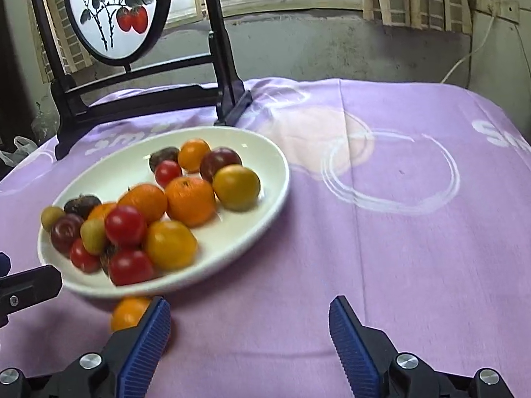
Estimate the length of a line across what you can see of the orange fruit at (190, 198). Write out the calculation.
Actual span ≈ 4.2 cm
Opposite edges: (187, 177), (194, 226)
Apparent span = √((194 - 187)² + (226 - 177)²) = 49 px
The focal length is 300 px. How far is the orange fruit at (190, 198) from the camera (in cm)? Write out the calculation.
Distance = focal length · actual span / apparent span = 300 · 4.2 / 49 = 25.7 cm
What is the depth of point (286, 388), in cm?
15.4
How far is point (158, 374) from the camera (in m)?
0.170
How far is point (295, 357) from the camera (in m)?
0.168
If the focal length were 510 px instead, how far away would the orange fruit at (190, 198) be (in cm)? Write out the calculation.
Distance = focal length · actual span / apparent span = 510 · 4.2 / 49 = 43.7 cm
